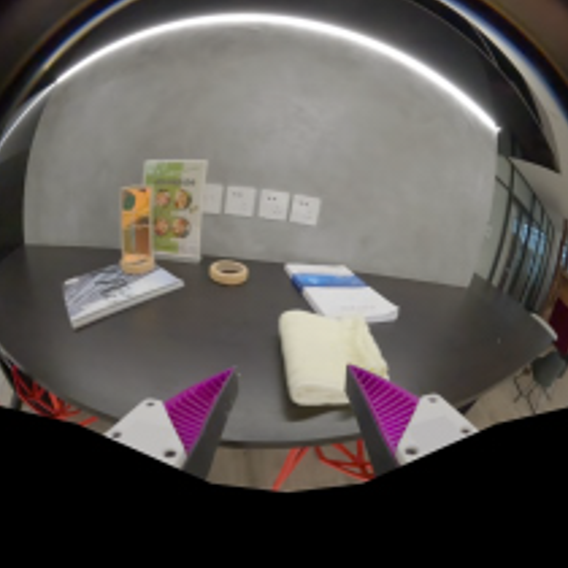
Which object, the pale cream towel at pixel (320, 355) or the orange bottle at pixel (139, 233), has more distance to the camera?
the orange bottle
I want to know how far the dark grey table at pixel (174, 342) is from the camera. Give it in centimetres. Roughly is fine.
37 cm
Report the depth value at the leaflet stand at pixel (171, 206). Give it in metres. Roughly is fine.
0.62 m
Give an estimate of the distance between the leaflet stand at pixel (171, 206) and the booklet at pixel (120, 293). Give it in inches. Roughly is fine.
12 in
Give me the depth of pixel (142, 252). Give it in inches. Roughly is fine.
21 in
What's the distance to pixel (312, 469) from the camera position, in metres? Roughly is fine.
1.00 m
